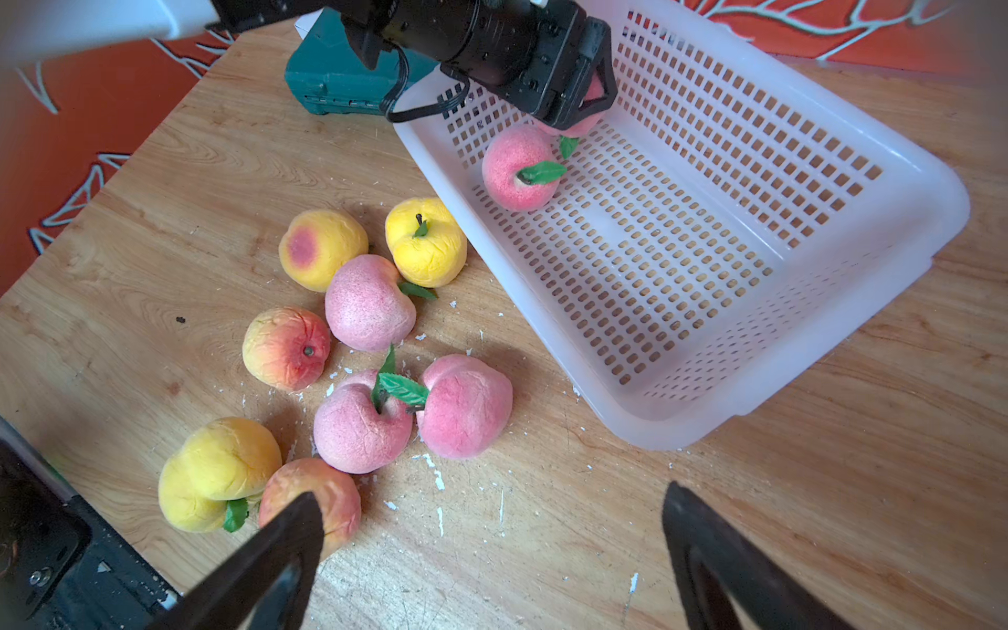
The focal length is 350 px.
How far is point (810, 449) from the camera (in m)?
0.265
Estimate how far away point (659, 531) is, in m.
0.262
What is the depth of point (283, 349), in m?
0.301
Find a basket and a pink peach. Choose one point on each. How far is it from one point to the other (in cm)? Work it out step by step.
Basket: pixel (747, 215), depth ~ 32.7 cm
Pink peach: pixel (463, 416), depth ~ 24.5 cm
Difference in the image plane ~ 29.7 cm
Depth difference = 32.7 - 24.5 = 8.2 cm
Straight-line distance = sqrt(difference in the image plane**2 + depth difference**2) = sqrt(29.7**2 + 8.2**2) = 30.8 cm
